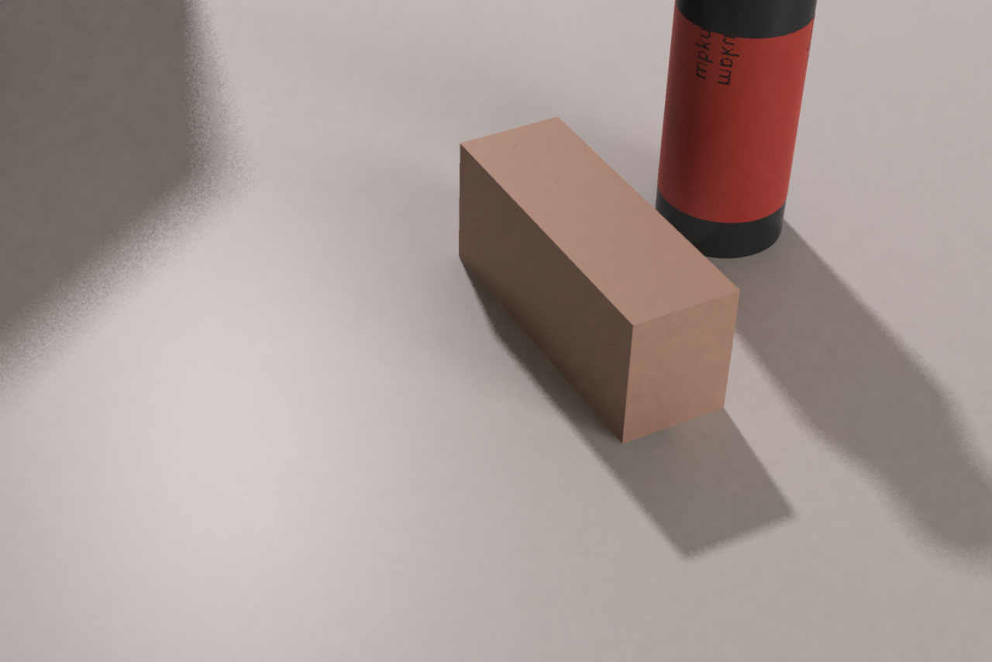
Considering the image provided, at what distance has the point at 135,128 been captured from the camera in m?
0.654

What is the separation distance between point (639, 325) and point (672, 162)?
10.8 centimetres

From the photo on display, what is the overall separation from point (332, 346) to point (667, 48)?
0.230 meters

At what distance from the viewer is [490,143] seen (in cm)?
56.8

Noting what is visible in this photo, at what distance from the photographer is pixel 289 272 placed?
0.587 metres

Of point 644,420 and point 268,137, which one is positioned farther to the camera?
point 268,137

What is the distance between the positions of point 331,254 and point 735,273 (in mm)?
138

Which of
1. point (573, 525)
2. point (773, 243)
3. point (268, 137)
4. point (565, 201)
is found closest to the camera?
point (573, 525)

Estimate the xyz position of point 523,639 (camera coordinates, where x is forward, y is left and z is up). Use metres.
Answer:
(0.463, -0.007, -0.082)

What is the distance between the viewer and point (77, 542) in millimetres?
487

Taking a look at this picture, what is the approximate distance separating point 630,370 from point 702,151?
103mm

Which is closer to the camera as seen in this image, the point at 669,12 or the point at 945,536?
the point at 945,536

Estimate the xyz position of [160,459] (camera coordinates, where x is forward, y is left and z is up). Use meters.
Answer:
(0.514, 0.099, -0.038)

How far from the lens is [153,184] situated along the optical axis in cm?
62.5

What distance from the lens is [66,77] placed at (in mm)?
682

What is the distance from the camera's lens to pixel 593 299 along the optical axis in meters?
0.513

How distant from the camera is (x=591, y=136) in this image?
0.657 metres
